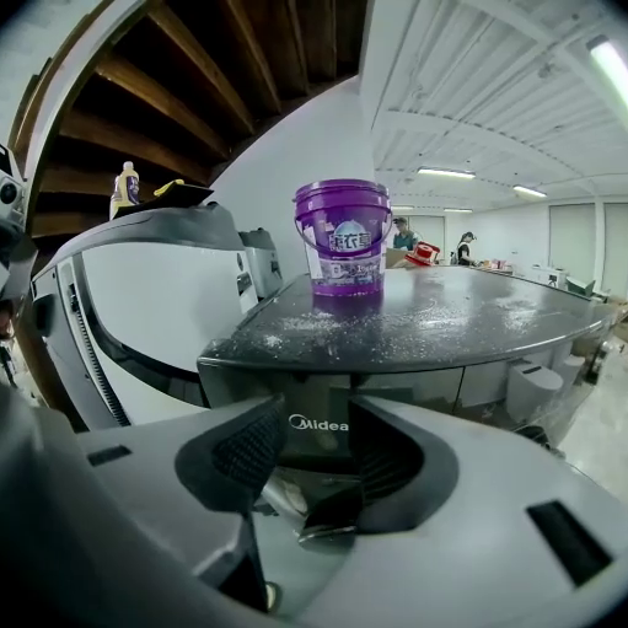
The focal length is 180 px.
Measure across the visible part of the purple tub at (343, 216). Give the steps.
Physical size ≈ 13.6 cm
Edges: (302, 237), (385, 237)
Size in the image = 385 - 302 = 83 px
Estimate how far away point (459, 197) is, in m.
4.250
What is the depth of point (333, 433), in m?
0.131
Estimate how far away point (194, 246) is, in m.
0.338
